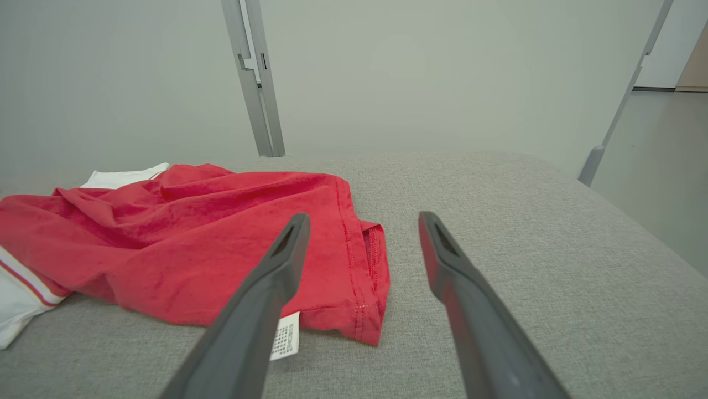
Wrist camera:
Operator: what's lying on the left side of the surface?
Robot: It's a crumpled piece of red fabric with some white parts, possibly a garment.
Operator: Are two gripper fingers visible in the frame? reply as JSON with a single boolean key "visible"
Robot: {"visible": true}
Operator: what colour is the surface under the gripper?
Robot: Speckled grey
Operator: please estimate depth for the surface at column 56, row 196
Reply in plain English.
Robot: Its depth is about 10.5 inches.
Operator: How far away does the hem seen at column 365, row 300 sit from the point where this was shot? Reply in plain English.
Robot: About 7.8 inches from the camera.
